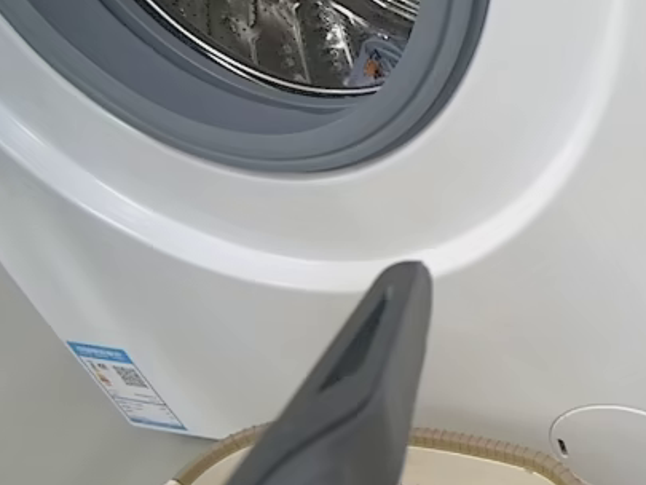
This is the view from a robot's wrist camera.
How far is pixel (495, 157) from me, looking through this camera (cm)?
In this image, the depth of pixel (495, 157) is roughly 40 centimeters.
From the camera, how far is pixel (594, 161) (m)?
In camera coordinates, pixel (594, 161) has a depth of 0.35 meters.
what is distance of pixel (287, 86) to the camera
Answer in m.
Pixel (287, 86) appears at a camera distance of 0.53 meters.
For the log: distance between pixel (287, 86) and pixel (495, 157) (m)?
Straight-line distance, pixel (287, 86) to pixel (495, 157): 0.18 meters.
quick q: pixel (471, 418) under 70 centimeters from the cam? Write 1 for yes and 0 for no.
1
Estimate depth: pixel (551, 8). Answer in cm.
The range from the camera to pixel (551, 8) is 33 centimeters.
